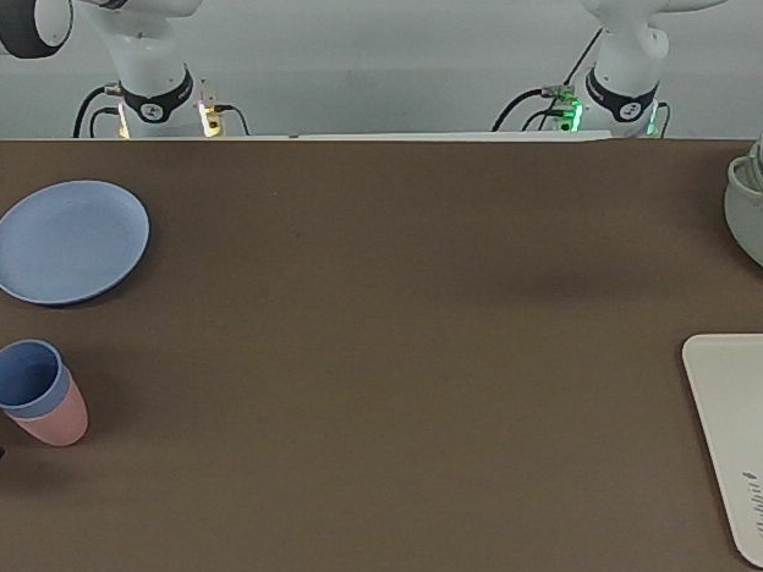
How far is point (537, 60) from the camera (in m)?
1.898
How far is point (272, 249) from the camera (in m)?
1.111
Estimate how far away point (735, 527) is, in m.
0.872
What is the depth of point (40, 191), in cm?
113.9
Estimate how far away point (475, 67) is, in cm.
190.9
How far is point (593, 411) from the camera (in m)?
0.969
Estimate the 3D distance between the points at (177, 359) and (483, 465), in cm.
42.4
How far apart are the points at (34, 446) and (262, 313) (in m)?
0.327
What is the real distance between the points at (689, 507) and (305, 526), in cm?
45.6
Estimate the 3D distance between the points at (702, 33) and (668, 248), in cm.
98.8
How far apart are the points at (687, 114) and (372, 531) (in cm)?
163.8
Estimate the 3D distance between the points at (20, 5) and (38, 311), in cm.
42.5
